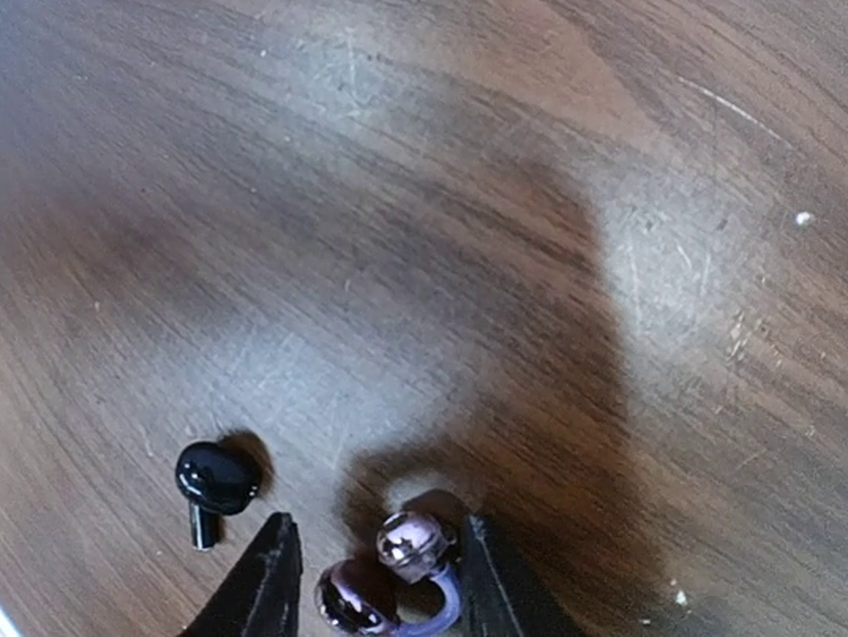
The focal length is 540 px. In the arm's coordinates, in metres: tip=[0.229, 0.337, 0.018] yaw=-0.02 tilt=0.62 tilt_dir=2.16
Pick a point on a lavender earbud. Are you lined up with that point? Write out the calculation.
Lavender earbud: at (354, 596)
Going straight down, the gripper lands at: (379, 541)
Offset right in the picture ≈ -0.006 m
Offset up in the picture ≈ -0.013 m
Picture right, in the arm's axes = (cos(yaw), sin(yaw)) = (cos(-0.02), sin(-0.02)) = (1.000, -0.020)
Picture up, in the arm's axes = (-sin(yaw), cos(yaw)) = (0.020, 1.000)
Move = offset right · picture right + offset up · picture up = -0.006 · (1.000, -0.020) + (-0.013) · (0.020, 1.000) = (-0.006, -0.013) m
New position = tip + move = (0.229, 0.337) + (-0.006, -0.013) = (0.223, 0.324) m
Length of the move = √((-0.006)² + (-0.013)²) = 0.014 m
Lined up (within 0.02 m)? 0.014 < 0.02, so yes
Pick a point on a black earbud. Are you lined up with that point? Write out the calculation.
Black earbud: at (217, 478)
Going straight down, the gripper lands at: (379, 541)
Offset right in the picture ≈ -0.037 m
Offset up in the picture ≈ 0.008 m
Picture right, in the arm's axes = (cos(yaw), sin(yaw)) = (cos(-0.02), sin(-0.02)) = (1.000, -0.020)
Picture up, in the arm's axes = (-sin(yaw), cos(yaw)) = (0.020, 1.000)
Move = offset right · picture right + offset up · picture up = -0.037 · (1.000, -0.020) + 0.008 · (0.020, 1.000) = (-0.037, 0.009) m
New position = tip + move = (0.229, 0.337) + (-0.037, 0.009) = (0.192, 0.346) m
Length of the move = √((-0.037)² + 0.009²) = 0.038 m
Lined up (within 0.02 m)? 0.038 ≥ 0.02, so no
